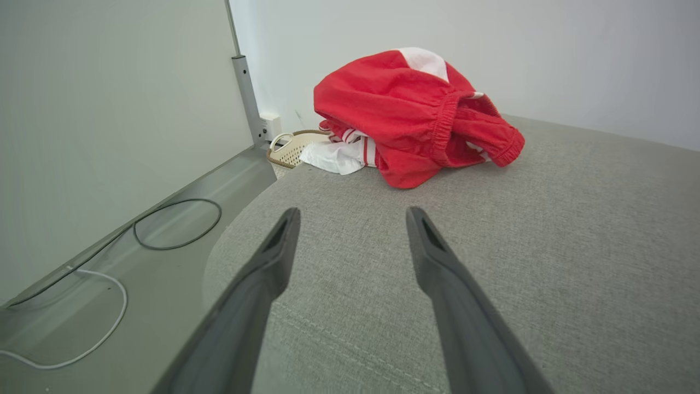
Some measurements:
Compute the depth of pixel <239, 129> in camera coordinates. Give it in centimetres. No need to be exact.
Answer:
83 centimetres.
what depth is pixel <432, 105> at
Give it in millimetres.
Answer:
237 millimetres.
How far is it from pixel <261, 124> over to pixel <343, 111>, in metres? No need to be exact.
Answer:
0.70 metres.
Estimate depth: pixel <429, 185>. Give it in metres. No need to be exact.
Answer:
0.27 metres.
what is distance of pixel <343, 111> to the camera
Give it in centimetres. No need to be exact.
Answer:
26 centimetres.
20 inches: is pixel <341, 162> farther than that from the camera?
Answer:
No.
